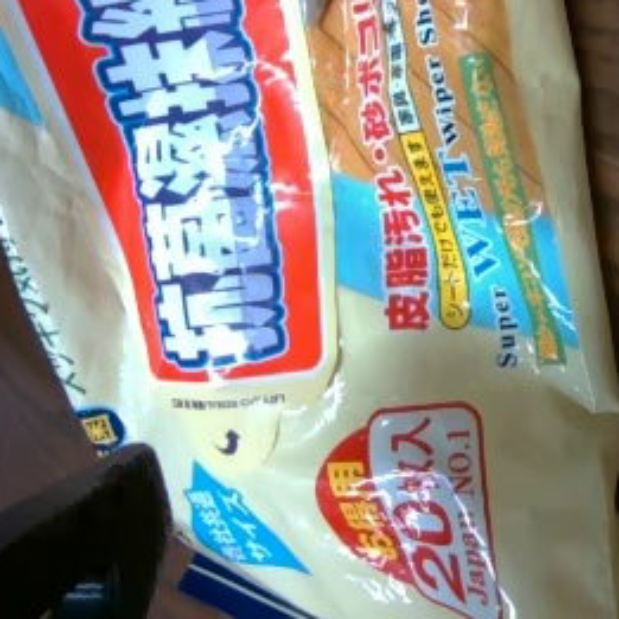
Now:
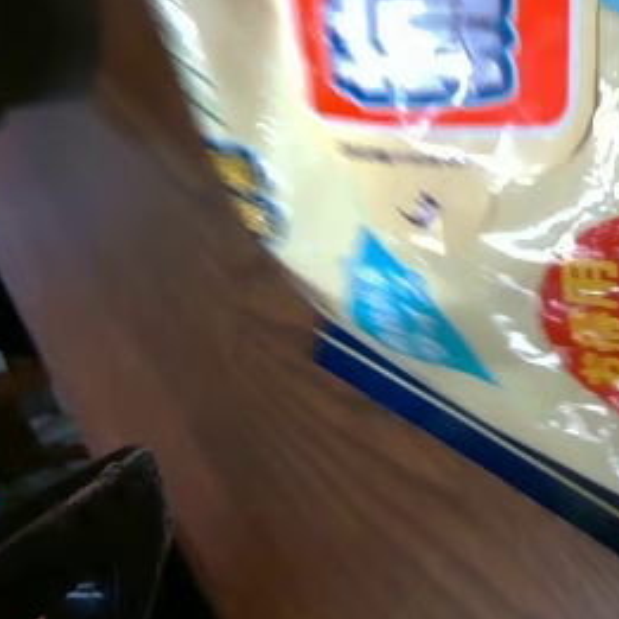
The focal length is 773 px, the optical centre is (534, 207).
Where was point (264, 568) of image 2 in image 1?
out of view
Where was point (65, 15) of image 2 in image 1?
out of view
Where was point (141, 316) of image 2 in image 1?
out of view
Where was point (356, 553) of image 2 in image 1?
out of view
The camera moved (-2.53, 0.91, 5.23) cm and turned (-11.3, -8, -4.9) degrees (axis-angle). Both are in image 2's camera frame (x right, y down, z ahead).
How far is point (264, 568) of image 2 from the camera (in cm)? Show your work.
Match in image 1: out of view, so can't triangulate
Depth by eye ≈ 27.5 cm
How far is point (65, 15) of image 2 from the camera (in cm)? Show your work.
Match in image 1: out of view, so can't triangulate
Depth by eye ≈ 28.1 cm
